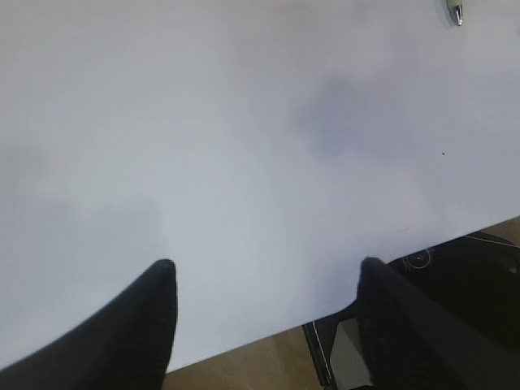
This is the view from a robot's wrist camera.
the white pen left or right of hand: Right.
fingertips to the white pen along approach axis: 279 millimeters.
